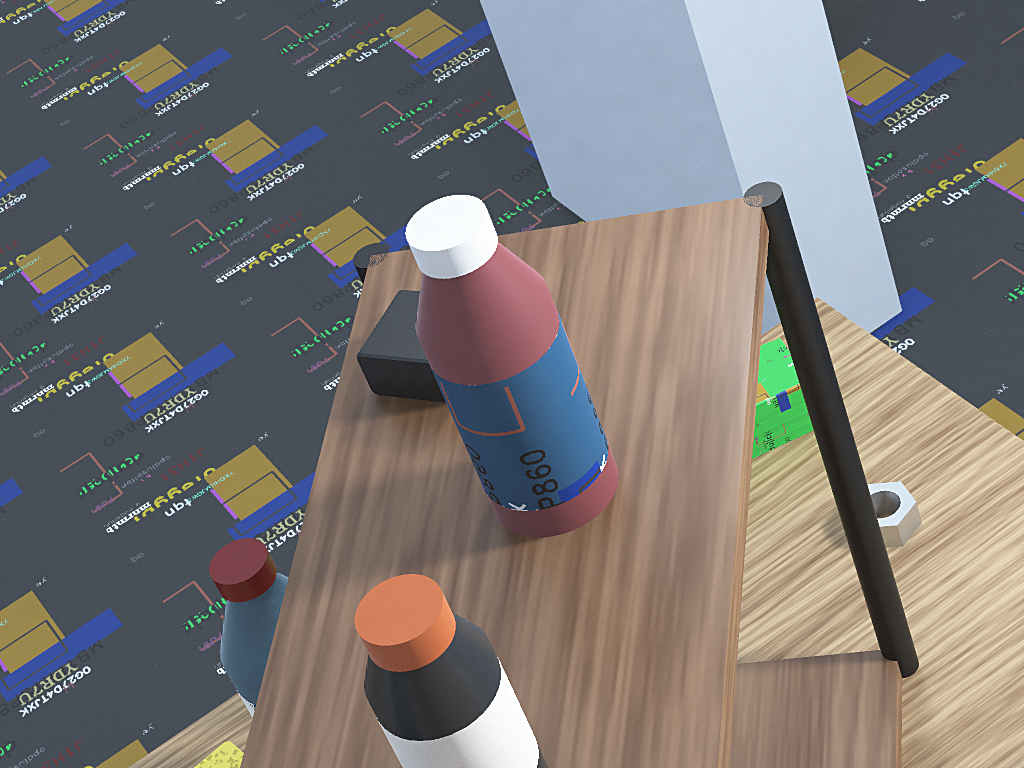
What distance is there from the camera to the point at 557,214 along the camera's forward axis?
2.99 meters

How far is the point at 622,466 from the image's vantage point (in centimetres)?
93.0

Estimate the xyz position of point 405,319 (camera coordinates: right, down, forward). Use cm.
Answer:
(-4.4, -2.7, 99.7)

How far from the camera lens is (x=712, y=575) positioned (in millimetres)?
874

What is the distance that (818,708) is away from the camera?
1206 millimetres

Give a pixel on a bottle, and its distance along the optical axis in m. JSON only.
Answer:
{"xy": [508, 373], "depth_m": 0.860}

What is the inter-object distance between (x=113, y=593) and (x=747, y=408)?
1.88m

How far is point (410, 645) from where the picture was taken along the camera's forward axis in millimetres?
759

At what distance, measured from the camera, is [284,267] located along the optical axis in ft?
10.10

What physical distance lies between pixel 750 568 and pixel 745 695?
0.332 ft

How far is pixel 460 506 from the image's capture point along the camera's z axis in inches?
37.05

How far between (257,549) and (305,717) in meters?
0.28

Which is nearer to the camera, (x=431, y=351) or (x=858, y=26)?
(x=431, y=351)

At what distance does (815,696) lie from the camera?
1.21m

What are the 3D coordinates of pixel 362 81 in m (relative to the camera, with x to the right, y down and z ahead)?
(-0.208, -0.420, 3.344)

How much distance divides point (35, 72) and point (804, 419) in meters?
2.49

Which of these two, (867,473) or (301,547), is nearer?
(301,547)

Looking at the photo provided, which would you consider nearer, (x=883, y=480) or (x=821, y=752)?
(x=821, y=752)
